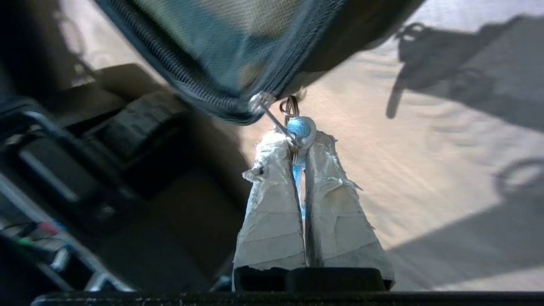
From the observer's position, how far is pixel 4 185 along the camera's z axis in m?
0.308

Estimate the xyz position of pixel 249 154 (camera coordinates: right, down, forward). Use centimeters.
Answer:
(-4.1, 0.0, 48.0)

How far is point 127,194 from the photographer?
357 mm

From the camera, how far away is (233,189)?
0.563 meters

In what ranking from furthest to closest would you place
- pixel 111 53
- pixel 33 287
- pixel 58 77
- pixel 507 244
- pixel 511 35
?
1. pixel 58 77
2. pixel 111 53
3. pixel 33 287
4. pixel 507 244
5. pixel 511 35

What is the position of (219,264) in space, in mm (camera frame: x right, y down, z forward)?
(-93, 190, 471)

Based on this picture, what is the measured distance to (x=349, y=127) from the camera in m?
0.342

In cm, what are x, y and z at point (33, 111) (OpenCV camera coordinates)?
(-32.0, -5.7, 36.0)

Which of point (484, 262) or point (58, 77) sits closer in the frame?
point (484, 262)

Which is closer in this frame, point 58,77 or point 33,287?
point 33,287

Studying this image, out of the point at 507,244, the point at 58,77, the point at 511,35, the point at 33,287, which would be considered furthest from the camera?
the point at 58,77

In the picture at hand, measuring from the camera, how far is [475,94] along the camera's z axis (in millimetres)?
246

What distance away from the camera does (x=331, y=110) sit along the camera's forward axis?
0.343 m

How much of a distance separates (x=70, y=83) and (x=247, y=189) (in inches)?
23.84

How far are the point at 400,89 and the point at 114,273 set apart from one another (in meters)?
0.375

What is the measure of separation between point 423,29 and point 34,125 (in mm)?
465

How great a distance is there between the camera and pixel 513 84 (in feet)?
0.746

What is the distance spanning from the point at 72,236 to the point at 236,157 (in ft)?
0.893

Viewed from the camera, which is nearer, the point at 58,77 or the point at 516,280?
the point at 516,280

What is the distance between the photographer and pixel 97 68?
1.996ft

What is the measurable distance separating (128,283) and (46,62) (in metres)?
0.734

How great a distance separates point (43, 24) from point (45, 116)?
434 millimetres

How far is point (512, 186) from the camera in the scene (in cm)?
27.5
